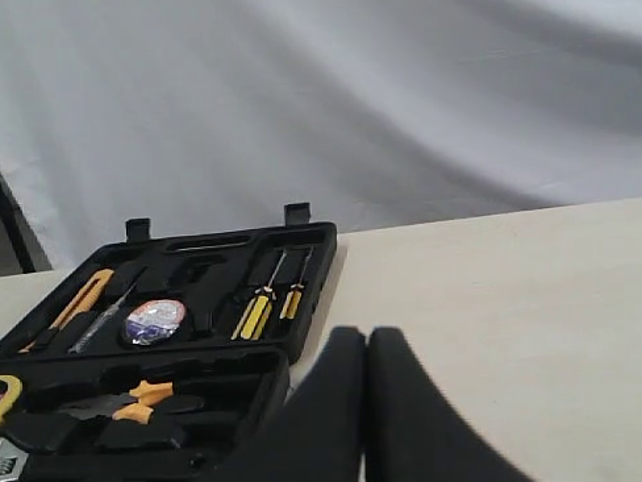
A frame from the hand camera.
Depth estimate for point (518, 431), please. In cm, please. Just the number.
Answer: 40.6
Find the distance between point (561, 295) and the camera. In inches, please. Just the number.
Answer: 20.9
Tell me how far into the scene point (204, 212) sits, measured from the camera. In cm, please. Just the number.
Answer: 110.1
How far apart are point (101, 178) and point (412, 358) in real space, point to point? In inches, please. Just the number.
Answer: 43.4
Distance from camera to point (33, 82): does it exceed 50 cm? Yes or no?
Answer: yes
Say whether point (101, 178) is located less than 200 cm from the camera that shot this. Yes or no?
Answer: yes
